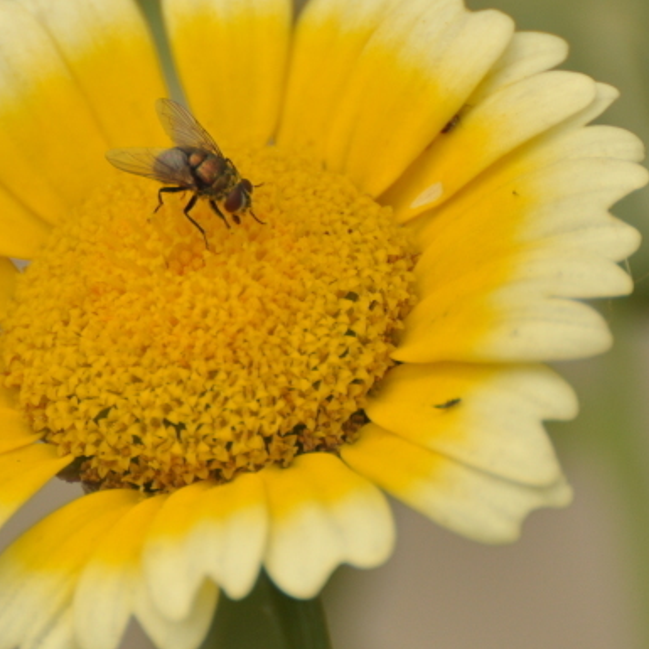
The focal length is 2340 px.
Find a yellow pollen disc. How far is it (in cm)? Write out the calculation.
Position in the image: (209, 327)
Edges: (12, 386), (413, 262)
Size in the image = sqrt((413 - 12)^2 + (386 - 262)^2) = 420 px
Real size: about 1.9 cm
Distance from the camera = focal length * real size / size in the image = 2340 * 1.9 / 420 = 10.6 cm
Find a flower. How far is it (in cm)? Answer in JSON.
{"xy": [213, 314], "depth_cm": 10.7}
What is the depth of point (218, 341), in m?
0.11
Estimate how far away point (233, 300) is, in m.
0.11
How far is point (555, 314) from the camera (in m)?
0.10
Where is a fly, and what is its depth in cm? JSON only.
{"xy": [189, 169], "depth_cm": 10.9}
